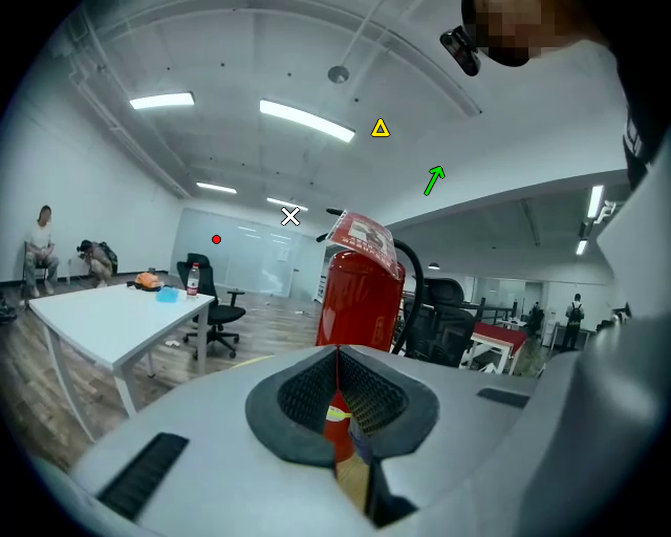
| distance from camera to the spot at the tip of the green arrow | 1.8m |
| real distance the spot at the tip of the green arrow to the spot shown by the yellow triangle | 1.3m |
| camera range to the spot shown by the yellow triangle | 2.2m |
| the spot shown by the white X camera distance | 5.6m |
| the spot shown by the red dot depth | 4.6m |
